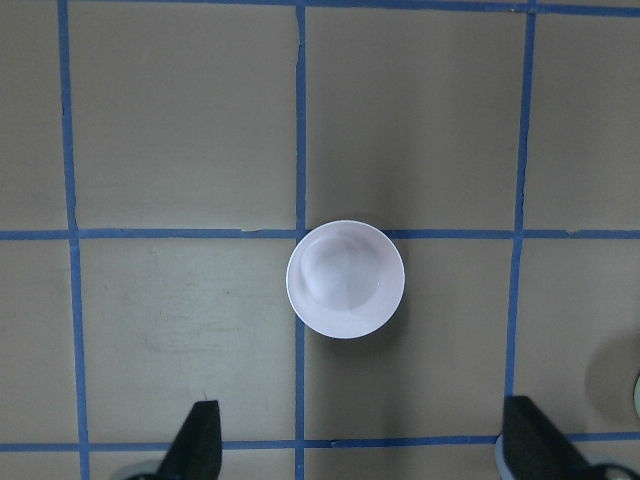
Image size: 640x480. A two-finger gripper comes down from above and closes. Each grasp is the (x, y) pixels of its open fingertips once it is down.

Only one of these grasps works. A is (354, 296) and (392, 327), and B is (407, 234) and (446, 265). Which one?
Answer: A

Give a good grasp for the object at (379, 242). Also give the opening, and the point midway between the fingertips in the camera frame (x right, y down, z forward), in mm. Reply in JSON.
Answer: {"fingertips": [[324, 286], [327, 350]], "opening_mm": 70, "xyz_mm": [4, 82, 495]}

